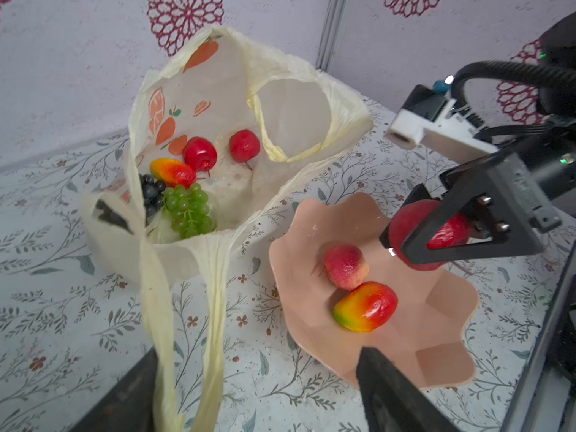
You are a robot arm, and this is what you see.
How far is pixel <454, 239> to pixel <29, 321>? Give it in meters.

About 0.453 meters, straight-line.

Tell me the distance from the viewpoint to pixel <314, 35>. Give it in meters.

Roughly 0.787 meters from the viewpoint.

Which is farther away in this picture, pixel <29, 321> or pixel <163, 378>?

Pixel <29, 321> is the farther one.

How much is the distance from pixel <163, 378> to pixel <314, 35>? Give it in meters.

Straight line: 0.912 meters.

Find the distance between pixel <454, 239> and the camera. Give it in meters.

About 0.211 meters from the camera.

